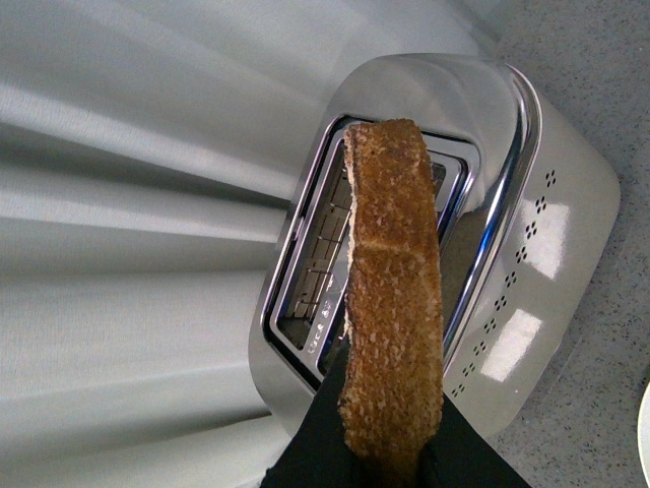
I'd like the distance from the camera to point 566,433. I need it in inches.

11.9 in

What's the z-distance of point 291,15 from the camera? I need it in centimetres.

30.2 cm

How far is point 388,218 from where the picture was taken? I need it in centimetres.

7.1 cm

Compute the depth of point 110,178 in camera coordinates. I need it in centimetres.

28.6 cm

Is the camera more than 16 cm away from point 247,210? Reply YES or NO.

YES

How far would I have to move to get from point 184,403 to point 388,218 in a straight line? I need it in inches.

16.4 in

